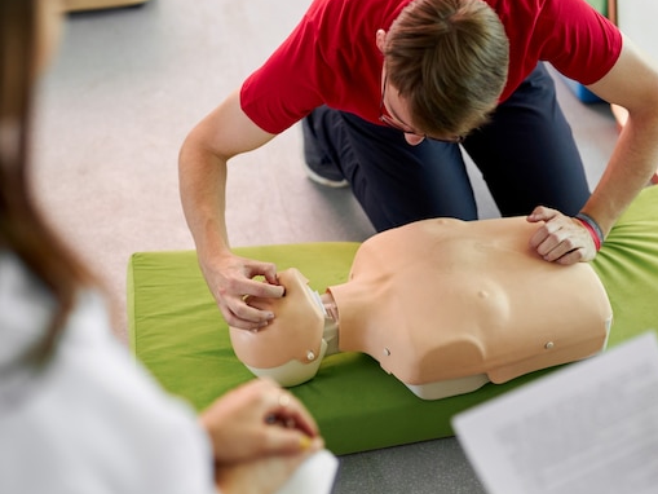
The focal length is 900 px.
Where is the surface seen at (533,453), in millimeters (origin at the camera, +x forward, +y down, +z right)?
(1030, 238, 235)

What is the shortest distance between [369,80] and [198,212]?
444 mm

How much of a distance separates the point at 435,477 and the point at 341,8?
97 centimetres

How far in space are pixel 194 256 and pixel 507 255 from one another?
80 cm

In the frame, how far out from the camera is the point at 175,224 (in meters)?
2.66

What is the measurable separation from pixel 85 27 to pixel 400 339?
2370mm

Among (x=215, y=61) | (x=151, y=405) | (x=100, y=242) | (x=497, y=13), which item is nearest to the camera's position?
(x=151, y=405)

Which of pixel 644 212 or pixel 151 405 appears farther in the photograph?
pixel 644 212

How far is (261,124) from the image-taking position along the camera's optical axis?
1831mm

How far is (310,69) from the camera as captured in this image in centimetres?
177

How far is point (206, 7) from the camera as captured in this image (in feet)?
12.1

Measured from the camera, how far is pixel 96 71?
10.9 ft

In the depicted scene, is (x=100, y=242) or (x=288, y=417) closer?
(x=288, y=417)

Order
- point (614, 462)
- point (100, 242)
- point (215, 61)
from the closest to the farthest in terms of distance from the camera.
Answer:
point (614, 462), point (100, 242), point (215, 61)

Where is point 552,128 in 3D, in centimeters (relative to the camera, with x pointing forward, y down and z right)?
(221, -29, 55)

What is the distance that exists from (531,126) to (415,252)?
56cm

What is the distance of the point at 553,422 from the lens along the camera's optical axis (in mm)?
1025

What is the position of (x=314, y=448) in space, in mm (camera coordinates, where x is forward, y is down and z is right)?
(1101, 246, -17)

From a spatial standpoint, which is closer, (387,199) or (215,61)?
(387,199)

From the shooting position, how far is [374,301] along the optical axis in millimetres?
1814

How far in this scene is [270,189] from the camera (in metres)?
2.78

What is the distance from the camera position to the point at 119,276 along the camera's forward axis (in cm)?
249

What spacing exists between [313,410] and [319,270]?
432 millimetres
